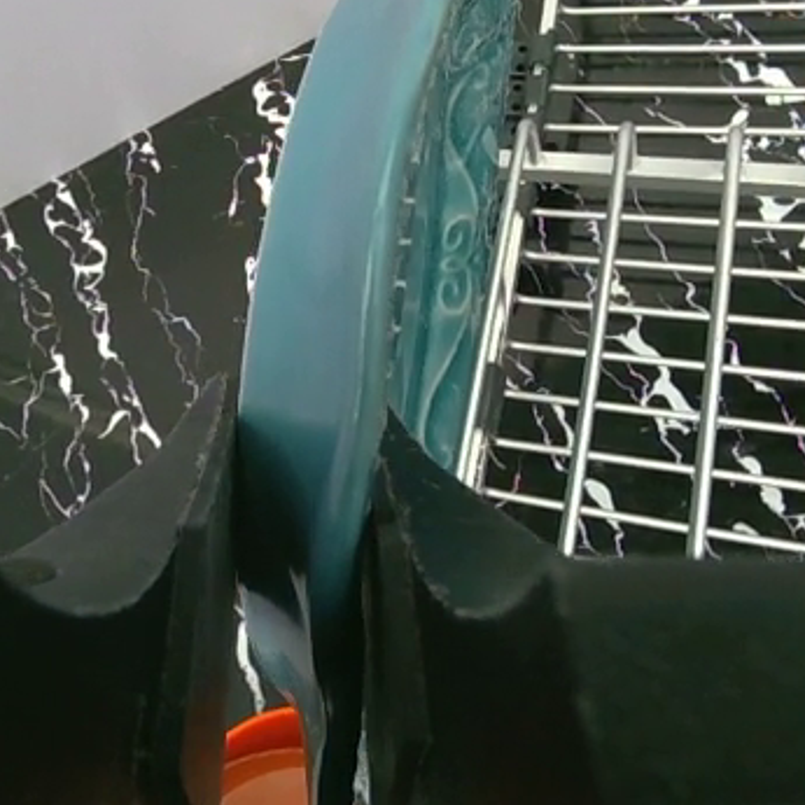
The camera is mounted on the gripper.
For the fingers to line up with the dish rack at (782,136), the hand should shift 0.241 m right.
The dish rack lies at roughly 0.467 m from the camera.
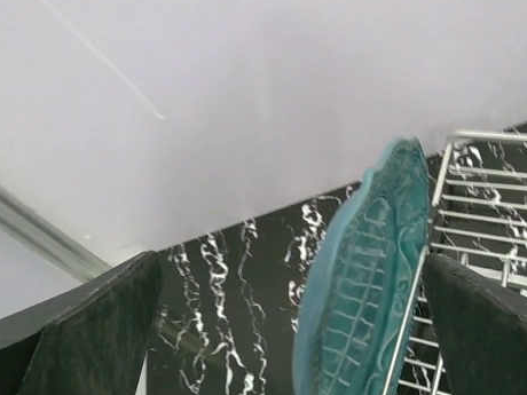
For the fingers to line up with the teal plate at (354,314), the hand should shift 0.032 m right.
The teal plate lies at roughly 0.261 m from the camera.
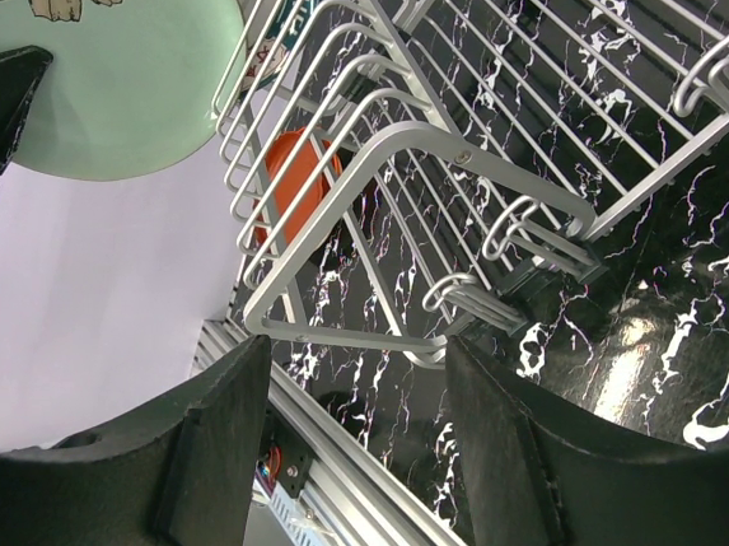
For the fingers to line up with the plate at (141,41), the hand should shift 0.152 m left.
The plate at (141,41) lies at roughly 0.346 m from the camera.
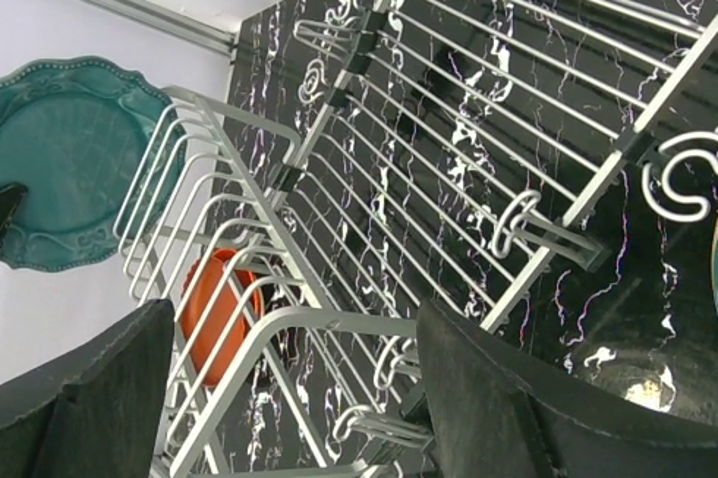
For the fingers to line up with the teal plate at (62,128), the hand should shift 0.198 m left.
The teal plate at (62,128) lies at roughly 0.481 m from the camera.
